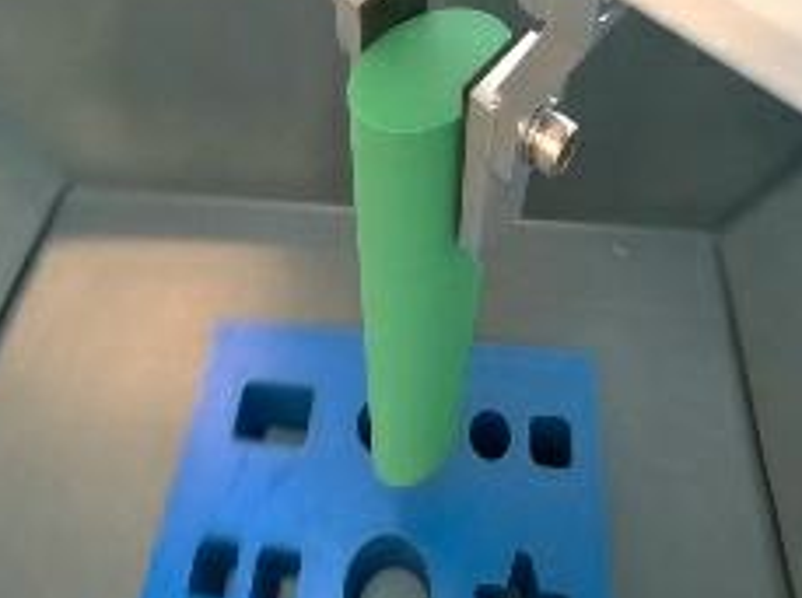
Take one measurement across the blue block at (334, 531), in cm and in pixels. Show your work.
Real size ≈ 22.8 cm
Edge pixels: (162, 531), (604, 531)
Size in the image = 604 - 162 = 442 px
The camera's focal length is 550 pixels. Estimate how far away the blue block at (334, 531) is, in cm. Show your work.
Distance from the camera = focal length · real size / size in the image = 550 · 22.8 / 442 = 28.4 cm
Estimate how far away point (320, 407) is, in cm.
31.4
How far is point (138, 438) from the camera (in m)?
0.365
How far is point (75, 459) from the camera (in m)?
0.360
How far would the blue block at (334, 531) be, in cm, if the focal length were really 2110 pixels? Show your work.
Distance from the camera = focal length · real size / size in the image = 2110 · 22.8 / 442 = 108.8 cm
